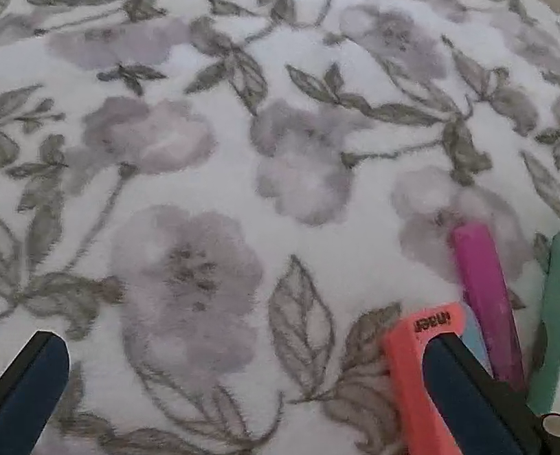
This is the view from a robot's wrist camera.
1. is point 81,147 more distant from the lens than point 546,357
yes
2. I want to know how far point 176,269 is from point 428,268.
roughly 0.110 metres
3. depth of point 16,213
roughly 0.168 metres
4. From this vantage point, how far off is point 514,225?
roughly 0.196 metres
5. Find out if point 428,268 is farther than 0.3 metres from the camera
no
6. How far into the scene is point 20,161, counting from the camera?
roughly 0.178 metres
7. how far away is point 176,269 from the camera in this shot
roughly 0.168 metres
